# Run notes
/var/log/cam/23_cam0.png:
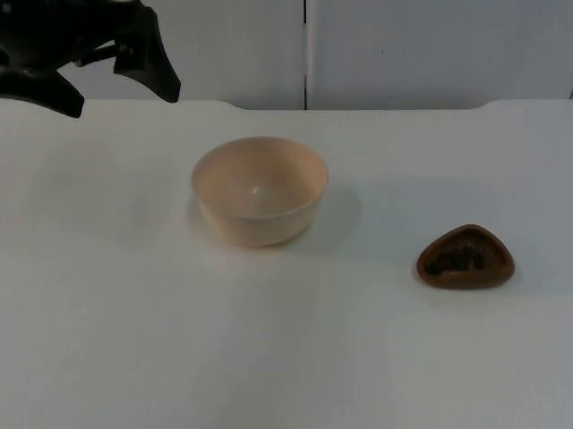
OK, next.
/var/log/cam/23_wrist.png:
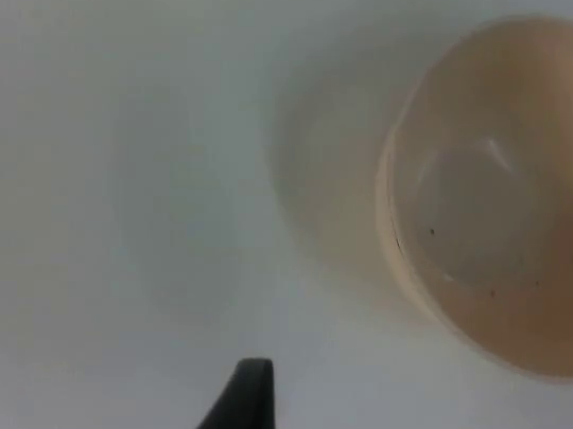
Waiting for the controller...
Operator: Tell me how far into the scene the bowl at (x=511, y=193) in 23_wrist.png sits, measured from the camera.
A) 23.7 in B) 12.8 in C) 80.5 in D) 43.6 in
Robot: B
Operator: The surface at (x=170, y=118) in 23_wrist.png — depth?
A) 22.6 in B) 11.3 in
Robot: B
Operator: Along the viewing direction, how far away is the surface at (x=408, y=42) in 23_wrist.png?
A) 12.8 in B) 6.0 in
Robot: A
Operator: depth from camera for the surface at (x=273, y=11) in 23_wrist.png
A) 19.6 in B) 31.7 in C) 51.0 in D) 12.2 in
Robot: D
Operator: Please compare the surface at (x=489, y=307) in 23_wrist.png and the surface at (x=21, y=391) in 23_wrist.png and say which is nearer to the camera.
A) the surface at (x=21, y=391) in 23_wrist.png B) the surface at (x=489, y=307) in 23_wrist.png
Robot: A
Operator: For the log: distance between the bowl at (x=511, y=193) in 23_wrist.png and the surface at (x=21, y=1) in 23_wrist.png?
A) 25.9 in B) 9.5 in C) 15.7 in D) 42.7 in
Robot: B
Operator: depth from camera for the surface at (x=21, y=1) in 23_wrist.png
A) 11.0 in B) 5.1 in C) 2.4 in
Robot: A
